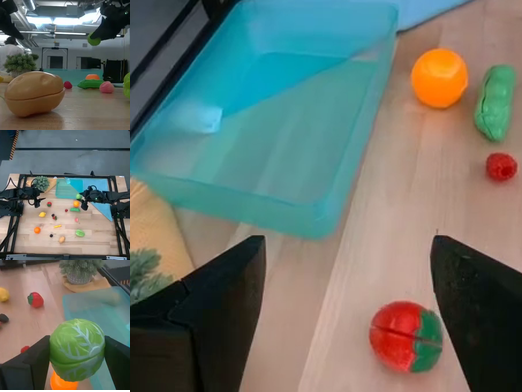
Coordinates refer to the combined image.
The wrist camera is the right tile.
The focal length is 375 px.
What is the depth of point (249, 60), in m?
0.458
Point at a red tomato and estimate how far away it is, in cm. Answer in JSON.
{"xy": [407, 337], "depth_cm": 22.6}
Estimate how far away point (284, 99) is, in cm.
42.2
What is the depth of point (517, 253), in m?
0.282
